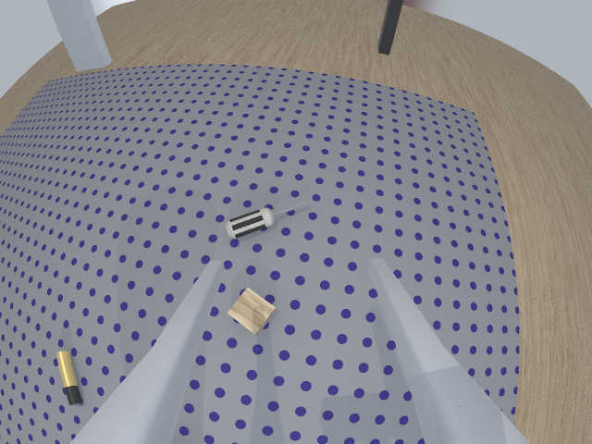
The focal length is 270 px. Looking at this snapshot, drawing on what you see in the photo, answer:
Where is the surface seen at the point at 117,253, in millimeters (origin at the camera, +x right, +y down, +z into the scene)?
(-173, 31, 226)

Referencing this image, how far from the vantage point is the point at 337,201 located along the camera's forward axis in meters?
0.263

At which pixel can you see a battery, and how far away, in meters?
[68, 378], 0.153 meters

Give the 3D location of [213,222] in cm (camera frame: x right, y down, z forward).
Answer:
(-7.7, 0.0, 24.7)

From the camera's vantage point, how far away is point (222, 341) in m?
0.196

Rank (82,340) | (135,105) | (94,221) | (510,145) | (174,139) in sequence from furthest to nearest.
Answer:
(510,145), (135,105), (174,139), (94,221), (82,340)

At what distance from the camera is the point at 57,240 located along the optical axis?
0.228 meters

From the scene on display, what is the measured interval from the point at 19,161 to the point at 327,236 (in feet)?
1.687

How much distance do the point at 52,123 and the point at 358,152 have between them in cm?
51.7

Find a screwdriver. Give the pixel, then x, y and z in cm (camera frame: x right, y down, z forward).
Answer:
[254,221], at (-3.5, 0.0, 23.0)

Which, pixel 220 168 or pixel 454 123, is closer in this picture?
pixel 220 168

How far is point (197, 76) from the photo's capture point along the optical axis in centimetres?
37.0

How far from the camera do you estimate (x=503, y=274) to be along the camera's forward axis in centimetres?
22.8

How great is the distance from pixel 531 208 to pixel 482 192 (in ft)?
5.010

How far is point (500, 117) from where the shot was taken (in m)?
1.647

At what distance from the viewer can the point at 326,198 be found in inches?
10.39

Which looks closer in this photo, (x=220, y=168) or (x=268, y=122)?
(x=220, y=168)

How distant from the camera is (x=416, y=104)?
1.155 ft

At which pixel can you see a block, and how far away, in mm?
(252,311), 196 mm

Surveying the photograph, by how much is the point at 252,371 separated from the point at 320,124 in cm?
27.3
